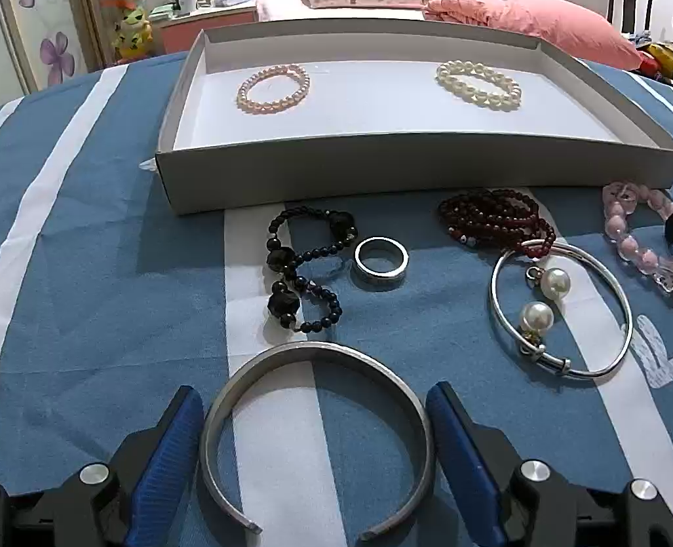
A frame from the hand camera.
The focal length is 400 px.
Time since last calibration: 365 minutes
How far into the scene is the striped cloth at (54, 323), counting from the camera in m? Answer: 0.134 metres.
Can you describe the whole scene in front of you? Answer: I see a blue and white striped cloth with several pieces of jewellery on it, including black beads, dark red beads, a silver ring and a bangle with pearl-like beads. Behind them is a shallow grey box with a white inside, holding two pearl-like bracelets. A silver open cuff is between my gripper's jaws.
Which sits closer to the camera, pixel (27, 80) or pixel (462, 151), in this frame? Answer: Pixel (462, 151).
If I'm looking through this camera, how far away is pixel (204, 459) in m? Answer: 0.104 metres.
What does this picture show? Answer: It shows bracelets, a ring and other jewellery laid out on a striped cloth and in a shallow box, with gripper jaws in the foreground.
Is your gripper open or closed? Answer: My gripper is open, with its jaws apart.
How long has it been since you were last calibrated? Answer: It has been 365 minutes since my last calibration.
